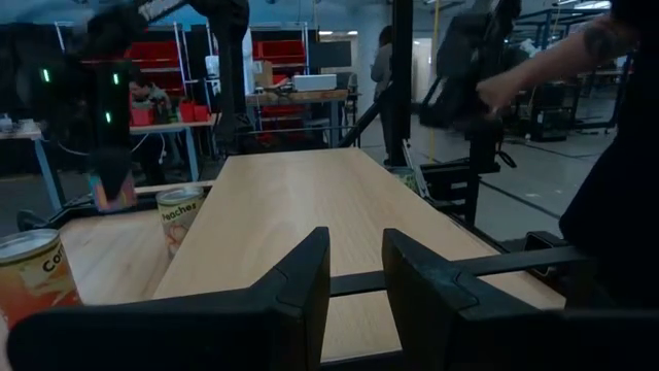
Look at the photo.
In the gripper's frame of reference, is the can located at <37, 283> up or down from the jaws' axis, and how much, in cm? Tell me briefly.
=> Target offset 16.0 cm down.
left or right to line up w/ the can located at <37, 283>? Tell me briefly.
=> Left.
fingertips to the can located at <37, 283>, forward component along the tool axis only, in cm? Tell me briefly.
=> It's 19.9 cm.
